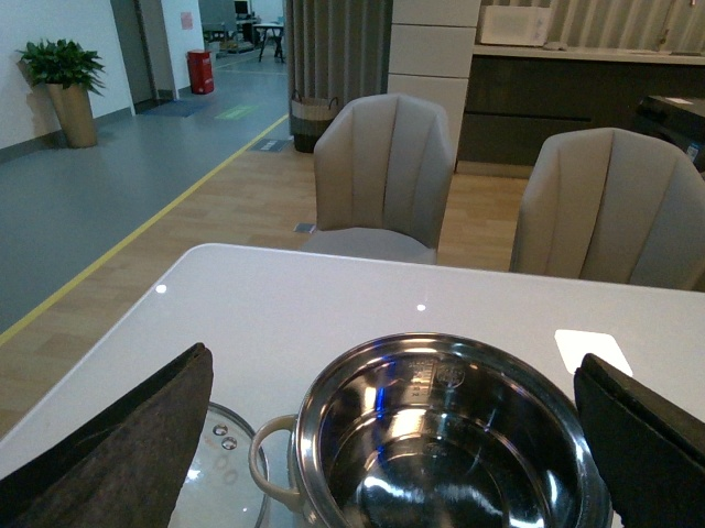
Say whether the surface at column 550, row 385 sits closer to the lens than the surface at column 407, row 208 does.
Yep
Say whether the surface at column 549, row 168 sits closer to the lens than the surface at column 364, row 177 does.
Yep
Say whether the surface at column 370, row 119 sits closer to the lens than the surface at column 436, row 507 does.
Nope
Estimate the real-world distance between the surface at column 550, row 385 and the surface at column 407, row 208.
Approx. 120.9 centimeters
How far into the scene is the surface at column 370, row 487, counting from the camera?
Approx. 41.5 centimeters
